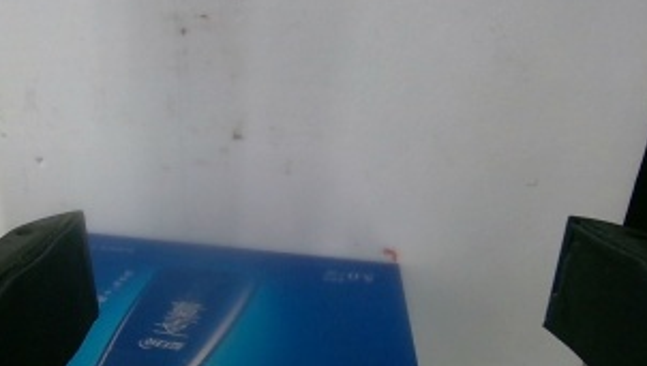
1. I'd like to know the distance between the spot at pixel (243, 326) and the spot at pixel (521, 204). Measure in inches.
7.9 in.
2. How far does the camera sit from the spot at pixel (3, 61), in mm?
313 mm.
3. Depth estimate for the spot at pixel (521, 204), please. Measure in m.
0.322 m.
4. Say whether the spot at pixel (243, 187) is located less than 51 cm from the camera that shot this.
Yes.
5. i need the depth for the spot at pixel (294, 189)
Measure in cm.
32.7 cm.
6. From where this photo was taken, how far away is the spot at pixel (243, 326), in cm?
24.1 cm.
